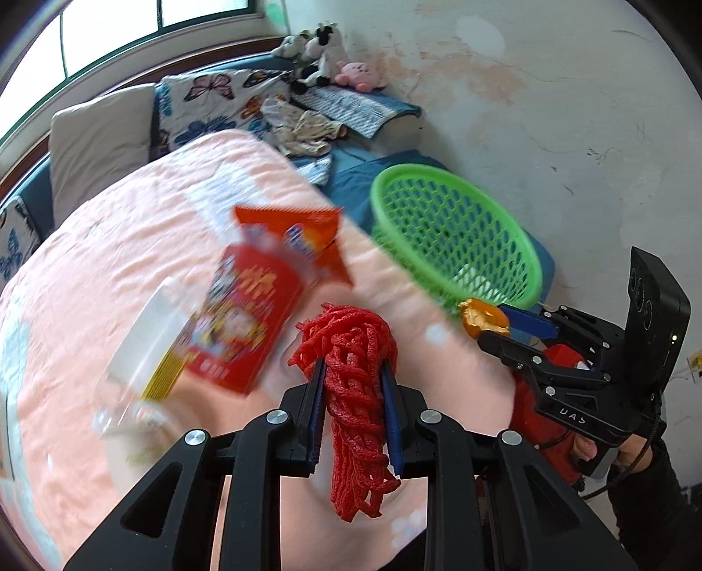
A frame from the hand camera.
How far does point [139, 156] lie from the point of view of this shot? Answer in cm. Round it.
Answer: 70
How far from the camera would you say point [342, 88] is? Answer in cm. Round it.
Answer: 90
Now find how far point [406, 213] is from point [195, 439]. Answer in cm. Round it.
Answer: 45
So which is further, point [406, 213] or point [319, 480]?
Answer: point [406, 213]
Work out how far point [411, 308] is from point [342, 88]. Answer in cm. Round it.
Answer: 112
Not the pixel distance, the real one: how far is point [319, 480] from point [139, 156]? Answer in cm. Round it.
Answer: 117
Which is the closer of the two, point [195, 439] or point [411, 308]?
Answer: point [195, 439]
